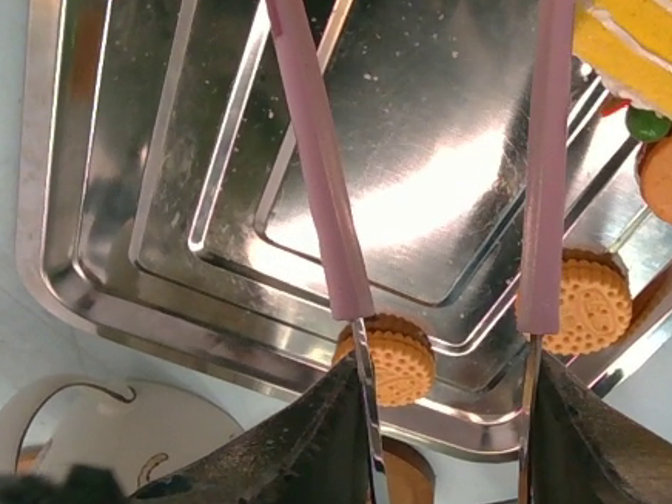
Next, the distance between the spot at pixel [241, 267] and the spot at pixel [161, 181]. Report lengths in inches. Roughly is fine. 2 inches
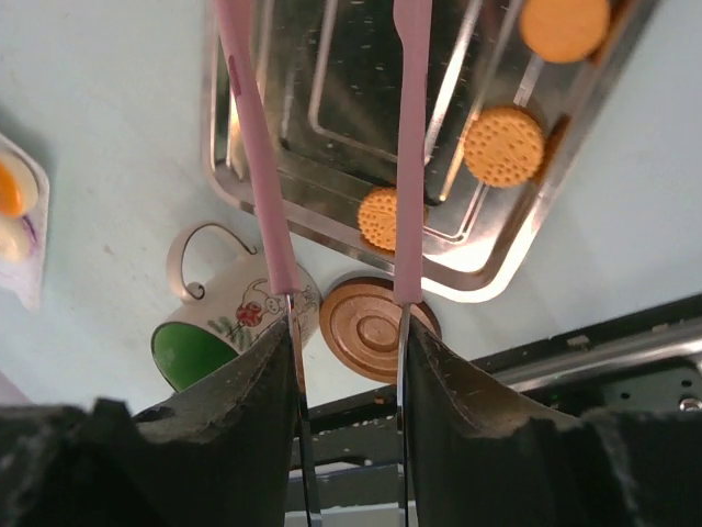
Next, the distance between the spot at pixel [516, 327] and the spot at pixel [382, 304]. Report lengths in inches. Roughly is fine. 4 inches
